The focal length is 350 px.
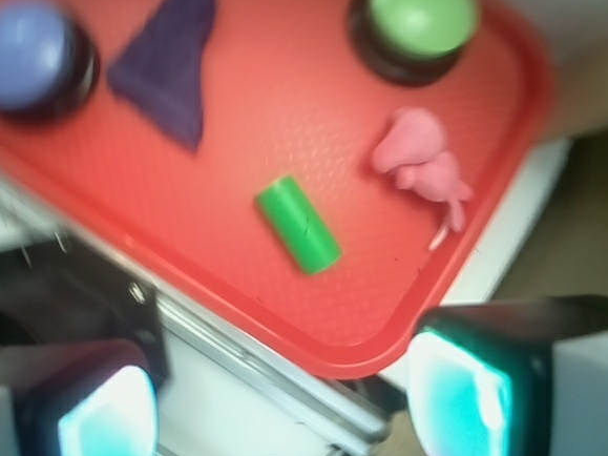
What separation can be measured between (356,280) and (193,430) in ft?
0.509

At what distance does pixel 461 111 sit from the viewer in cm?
26.9

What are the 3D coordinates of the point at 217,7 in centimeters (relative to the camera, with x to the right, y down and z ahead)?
(-5.9, -15.2, 23.1)

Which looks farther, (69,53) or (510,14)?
(510,14)

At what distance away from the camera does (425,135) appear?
21.9 cm

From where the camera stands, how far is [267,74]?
0.242 metres

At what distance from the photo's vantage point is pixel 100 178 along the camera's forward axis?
21.9 cm

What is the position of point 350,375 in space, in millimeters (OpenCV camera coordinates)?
(32, 101, 234)

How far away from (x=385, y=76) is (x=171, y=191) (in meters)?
0.173

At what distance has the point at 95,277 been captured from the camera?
20.6cm

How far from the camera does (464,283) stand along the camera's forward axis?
273mm

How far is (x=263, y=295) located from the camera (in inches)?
9.35

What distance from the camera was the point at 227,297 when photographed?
0.225 meters

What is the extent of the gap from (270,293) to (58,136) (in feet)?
0.580

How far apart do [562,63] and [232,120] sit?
258mm

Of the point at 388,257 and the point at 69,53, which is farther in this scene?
the point at 388,257

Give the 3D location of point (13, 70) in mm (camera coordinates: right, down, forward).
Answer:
(-172, -94, 183)

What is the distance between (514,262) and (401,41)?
192 mm

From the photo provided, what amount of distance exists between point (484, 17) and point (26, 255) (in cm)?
37.1

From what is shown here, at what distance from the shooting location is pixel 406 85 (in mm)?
259
